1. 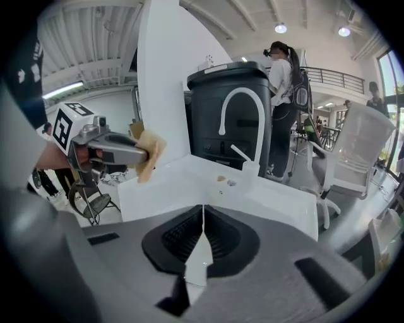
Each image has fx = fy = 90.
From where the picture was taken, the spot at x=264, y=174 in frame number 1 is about 23.7 inches away.
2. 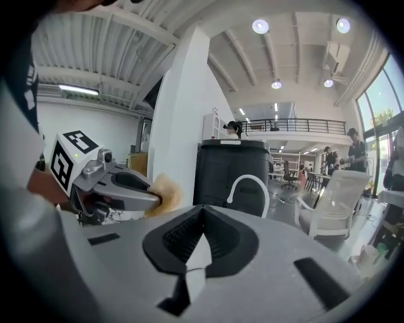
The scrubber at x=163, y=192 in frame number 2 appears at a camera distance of 5.7 inches.
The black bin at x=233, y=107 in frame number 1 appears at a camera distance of 19.1 inches.
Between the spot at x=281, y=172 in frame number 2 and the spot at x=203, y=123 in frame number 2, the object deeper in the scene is the spot at x=281, y=172 in frame number 2.
